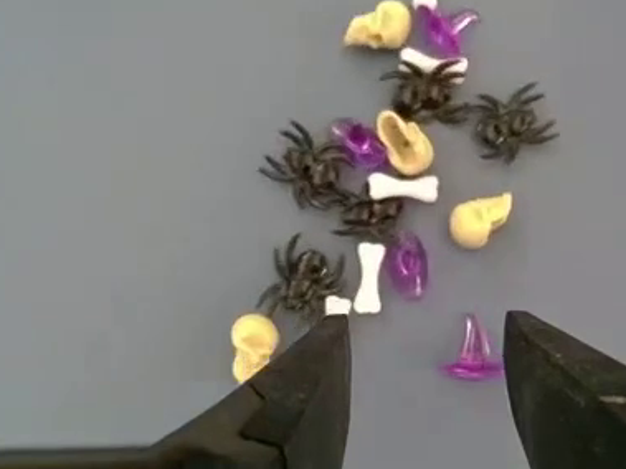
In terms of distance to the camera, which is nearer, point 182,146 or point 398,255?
point 398,255

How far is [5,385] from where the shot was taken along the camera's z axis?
20.0 cm

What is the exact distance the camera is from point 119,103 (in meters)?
0.213

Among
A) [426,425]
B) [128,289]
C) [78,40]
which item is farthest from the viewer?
[78,40]

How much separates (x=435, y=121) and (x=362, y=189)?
3.7 centimetres

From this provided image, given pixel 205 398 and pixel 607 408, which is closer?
pixel 607 408

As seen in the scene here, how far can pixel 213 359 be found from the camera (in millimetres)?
192

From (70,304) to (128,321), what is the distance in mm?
22

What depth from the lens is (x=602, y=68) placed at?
0.630 feet

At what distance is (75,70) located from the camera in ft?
0.715

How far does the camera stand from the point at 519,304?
181mm

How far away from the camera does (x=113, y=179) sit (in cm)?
20.8

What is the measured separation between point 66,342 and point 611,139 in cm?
21.0

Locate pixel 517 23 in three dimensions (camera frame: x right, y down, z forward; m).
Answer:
(0.078, -0.080, 0.199)

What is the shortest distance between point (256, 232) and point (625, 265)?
0.132 meters

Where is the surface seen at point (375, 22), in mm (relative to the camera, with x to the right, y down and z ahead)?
(23, -76, 194)

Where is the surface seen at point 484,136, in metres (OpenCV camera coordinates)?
(0.063, -0.036, 0.192)

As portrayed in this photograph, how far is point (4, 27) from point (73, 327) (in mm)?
121

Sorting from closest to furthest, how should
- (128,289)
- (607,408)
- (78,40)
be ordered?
(607,408) < (128,289) < (78,40)

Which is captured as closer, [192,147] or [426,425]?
[426,425]

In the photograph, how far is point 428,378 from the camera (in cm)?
18.1

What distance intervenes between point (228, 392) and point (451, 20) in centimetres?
15.8

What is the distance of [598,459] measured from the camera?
2.53 inches
